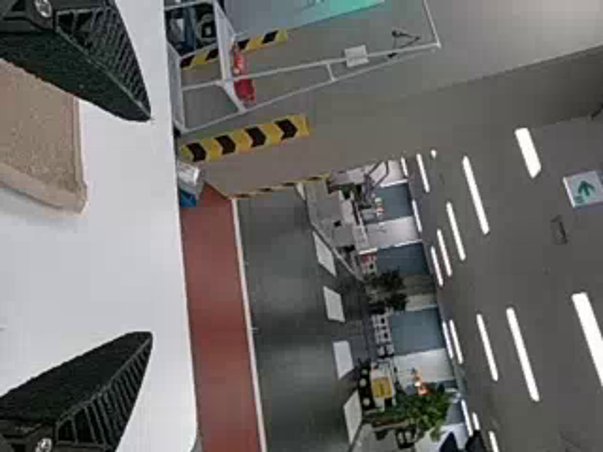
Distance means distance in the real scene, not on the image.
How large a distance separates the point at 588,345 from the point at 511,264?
6.082ft

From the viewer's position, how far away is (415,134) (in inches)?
104.51

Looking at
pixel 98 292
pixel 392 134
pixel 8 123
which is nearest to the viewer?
pixel 8 123

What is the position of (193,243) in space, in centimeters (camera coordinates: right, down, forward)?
(-64.0, 10.6, 245.1)

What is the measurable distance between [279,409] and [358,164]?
6.744 feet

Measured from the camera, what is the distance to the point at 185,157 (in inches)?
98.96

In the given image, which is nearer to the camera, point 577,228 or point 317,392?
point 577,228

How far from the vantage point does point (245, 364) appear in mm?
2841

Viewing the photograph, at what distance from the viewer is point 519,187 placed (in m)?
4.536

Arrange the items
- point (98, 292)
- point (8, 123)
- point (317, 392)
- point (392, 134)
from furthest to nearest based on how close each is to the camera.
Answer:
point (317, 392) → point (392, 134) → point (98, 292) → point (8, 123)

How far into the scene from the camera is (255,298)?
3326mm

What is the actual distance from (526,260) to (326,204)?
3421 millimetres

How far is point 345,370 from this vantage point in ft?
24.297

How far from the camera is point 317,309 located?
19.555ft

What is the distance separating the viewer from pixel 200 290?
241.2 cm

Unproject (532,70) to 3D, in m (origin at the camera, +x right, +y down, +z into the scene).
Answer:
(1.248, -0.842, 2.151)

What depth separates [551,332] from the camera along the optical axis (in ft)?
14.740

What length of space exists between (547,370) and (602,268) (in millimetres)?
2426

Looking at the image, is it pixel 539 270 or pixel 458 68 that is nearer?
pixel 458 68

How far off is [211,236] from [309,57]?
129.8 cm

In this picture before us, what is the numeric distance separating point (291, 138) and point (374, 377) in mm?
7185

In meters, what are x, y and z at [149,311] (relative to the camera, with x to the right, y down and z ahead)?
(-0.169, 0.096, 0.462)

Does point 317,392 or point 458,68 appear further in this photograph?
point 317,392
